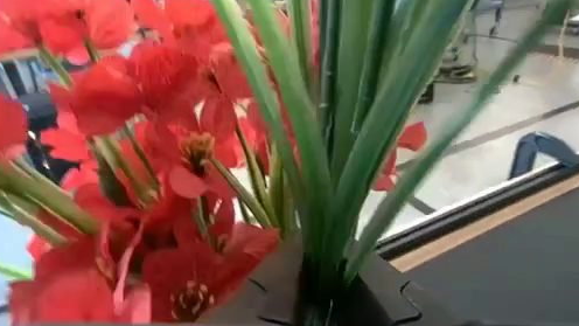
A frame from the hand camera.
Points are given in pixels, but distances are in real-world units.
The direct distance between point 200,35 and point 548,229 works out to 52.3 cm.
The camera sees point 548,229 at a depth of 47.5 cm.
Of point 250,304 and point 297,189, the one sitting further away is point 297,189.
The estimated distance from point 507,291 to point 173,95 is 41.9 cm.
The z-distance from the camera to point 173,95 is 10.8 cm.
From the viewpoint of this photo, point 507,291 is 39.3 cm away.
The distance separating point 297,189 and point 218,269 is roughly 3.9 cm.
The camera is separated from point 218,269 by 10.7 cm.
